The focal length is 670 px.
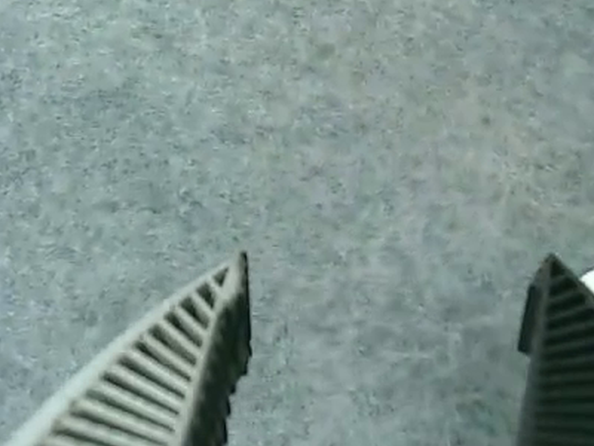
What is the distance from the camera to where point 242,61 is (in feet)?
0.957

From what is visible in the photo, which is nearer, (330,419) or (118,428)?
(118,428)

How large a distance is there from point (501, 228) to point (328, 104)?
88 mm

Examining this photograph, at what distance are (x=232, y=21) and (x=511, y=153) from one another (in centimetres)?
13.5

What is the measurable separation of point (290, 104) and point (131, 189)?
0.075m

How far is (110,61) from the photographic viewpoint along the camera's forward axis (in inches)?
11.50

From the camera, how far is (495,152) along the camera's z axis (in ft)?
0.909

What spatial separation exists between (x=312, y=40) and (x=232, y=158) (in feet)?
0.213

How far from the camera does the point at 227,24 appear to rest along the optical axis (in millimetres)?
297

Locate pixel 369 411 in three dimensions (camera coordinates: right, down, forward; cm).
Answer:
(2.7, 7.0, 25.1)

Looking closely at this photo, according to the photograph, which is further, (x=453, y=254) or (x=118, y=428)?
(x=453, y=254)

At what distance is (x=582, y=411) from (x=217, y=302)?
0.204ft

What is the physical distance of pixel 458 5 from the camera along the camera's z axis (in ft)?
0.977

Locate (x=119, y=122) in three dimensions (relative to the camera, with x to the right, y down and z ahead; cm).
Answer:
(-7.5, -4.2, 28.4)

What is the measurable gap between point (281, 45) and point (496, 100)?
97 mm

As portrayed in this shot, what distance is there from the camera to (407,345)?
25.6 centimetres

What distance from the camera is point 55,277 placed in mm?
266

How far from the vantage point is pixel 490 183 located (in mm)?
273

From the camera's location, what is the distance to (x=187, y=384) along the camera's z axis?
0.102 metres

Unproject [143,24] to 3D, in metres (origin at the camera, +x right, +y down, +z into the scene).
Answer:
(-0.068, -0.088, 0.297)

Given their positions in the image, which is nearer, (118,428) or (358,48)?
(118,428)
